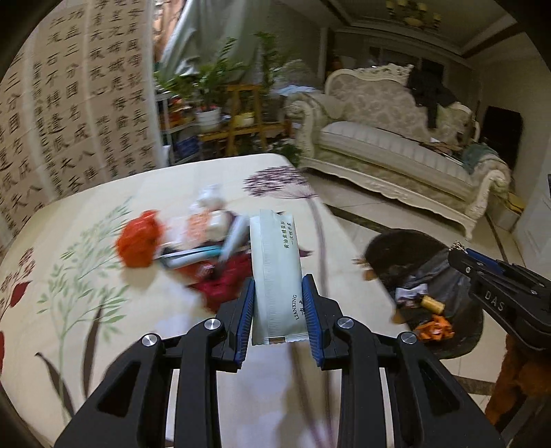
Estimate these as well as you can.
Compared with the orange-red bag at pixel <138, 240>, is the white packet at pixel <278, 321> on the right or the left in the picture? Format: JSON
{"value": "right"}
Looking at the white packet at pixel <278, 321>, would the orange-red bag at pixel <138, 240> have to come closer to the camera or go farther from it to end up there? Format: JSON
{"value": "closer"}
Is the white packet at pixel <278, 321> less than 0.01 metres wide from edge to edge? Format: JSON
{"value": false}
